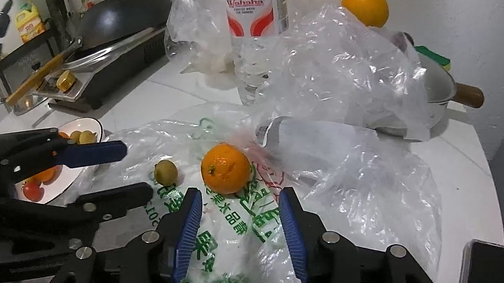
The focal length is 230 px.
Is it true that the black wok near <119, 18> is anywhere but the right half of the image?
yes

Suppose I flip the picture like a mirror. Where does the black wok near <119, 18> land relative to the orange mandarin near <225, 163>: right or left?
right

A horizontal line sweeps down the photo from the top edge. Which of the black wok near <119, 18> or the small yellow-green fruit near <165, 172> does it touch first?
the black wok

